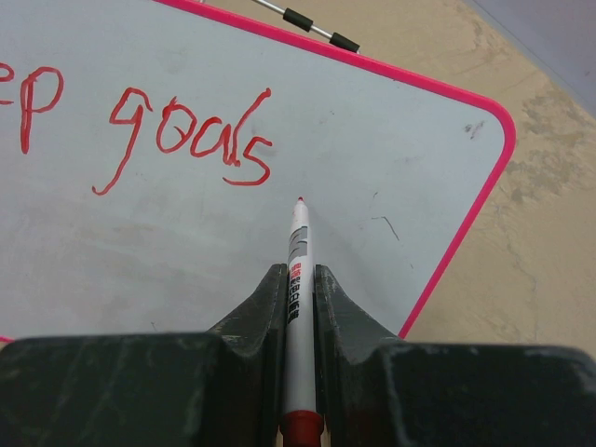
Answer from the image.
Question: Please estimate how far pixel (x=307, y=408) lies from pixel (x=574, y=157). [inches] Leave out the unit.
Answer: 18.8

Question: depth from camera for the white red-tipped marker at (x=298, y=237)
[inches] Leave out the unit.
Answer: 6.3

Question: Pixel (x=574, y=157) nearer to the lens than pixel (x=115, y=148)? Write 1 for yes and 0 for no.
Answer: 0

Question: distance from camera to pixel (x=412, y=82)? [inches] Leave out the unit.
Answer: 7.5

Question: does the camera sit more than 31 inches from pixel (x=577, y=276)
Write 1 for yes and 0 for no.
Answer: 0

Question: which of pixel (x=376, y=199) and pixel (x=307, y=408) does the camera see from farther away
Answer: pixel (x=376, y=199)

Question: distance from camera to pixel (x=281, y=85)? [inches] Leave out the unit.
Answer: 7.7

